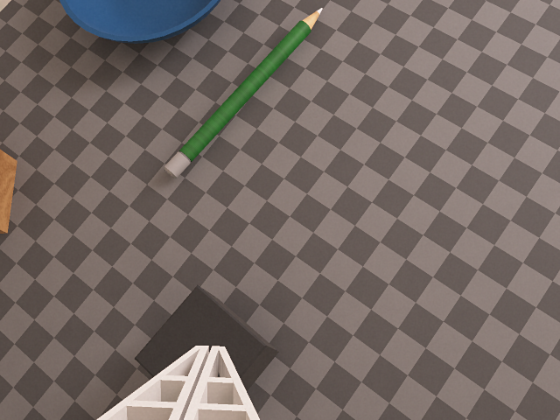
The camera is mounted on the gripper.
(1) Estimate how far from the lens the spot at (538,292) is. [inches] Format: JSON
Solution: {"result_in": 9.5}
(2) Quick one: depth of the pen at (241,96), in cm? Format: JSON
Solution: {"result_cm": 28.2}
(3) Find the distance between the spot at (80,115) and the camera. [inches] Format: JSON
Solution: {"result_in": 11.8}
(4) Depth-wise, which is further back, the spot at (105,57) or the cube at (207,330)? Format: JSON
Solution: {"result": "spot at (105,57)"}
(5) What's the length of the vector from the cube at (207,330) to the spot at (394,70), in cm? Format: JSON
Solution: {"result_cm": 16.6}
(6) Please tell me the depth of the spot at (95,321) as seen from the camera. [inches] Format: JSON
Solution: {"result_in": 10.3}
